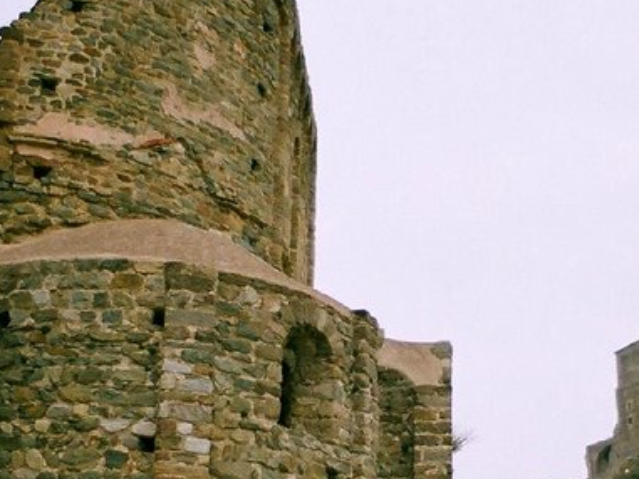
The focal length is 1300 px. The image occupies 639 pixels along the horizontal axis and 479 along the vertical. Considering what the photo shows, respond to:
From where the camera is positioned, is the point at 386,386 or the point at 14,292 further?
the point at 386,386

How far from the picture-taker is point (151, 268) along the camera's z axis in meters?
13.5

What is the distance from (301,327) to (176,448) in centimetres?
232

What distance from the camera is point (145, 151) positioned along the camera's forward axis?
16.0 metres

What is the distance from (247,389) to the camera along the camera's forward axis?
13477 millimetres

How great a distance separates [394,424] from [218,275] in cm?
495

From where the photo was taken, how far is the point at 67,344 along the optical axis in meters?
13.3

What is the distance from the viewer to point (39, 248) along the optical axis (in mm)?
14270

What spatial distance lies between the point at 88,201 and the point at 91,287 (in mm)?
2255

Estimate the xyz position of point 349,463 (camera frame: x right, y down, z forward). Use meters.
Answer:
(0.34, 2.53, 14.55)

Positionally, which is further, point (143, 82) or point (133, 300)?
point (143, 82)

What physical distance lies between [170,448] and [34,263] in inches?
96.6

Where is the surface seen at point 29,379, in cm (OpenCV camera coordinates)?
(-291, 142, 1325)

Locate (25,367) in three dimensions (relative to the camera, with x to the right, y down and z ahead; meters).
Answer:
(-2.96, 1.31, 13.31)

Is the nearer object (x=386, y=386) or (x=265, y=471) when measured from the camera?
(x=265, y=471)

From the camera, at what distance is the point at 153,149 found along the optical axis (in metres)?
16.1

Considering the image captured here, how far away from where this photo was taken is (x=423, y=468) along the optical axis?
1725 centimetres

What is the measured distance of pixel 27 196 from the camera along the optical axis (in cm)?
1524

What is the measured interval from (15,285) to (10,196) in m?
1.89

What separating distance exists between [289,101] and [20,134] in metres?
4.83

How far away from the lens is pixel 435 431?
17407 mm
